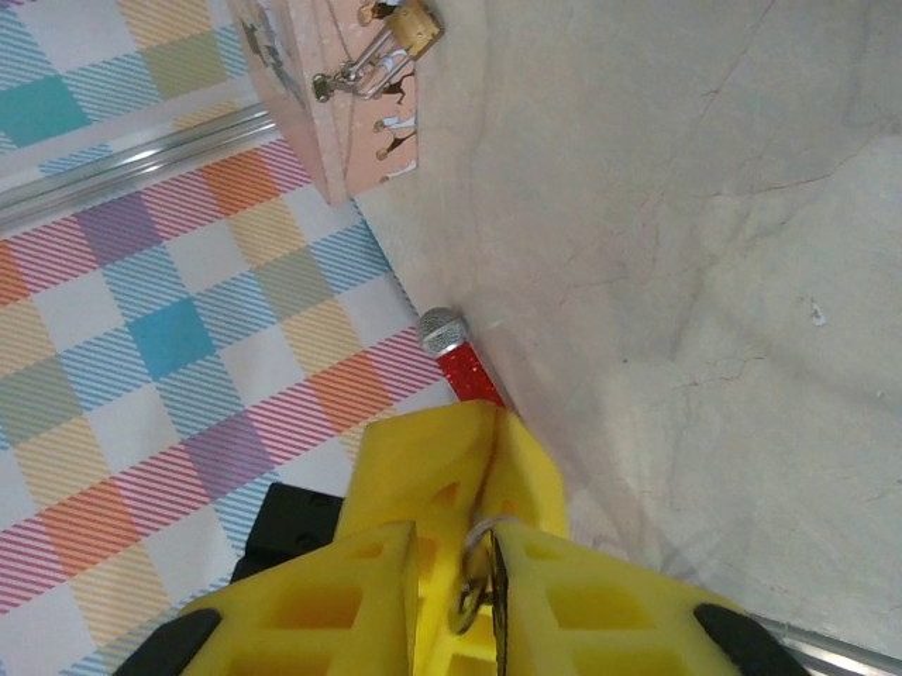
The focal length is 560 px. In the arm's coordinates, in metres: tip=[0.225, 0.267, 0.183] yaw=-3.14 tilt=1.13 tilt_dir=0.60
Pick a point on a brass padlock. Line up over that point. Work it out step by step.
Brass padlock: at (409, 26)
Where the gripper would land: right of the picture
Error right in the picture ≈ -0.305 m
Error up in the picture ≈ -0.087 m
Picture right, in the arm's axes = (cos(yaw), sin(yaw)) = (cos(-3.14), sin(-3.14)) = (-1.000, -0.002)
Picture up, in the arm's axes = (-sin(yaw), cos(yaw)) = (0.002, -1.000)
Move = error right · picture right + error up · picture up = -0.305 · (-1.000, -0.002) + (-0.087) · (0.002, -1.000) = (0.305, 0.088) m
New position = tip + move = (0.225, 0.267) + (0.305, 0.088) = (0.530, 0.355) m
Distance to move = √(0.305² + 0.088²) = 0.317 m
Lined up before the move (within 0.02 m)? 0.317 ≥ 0.02, so no
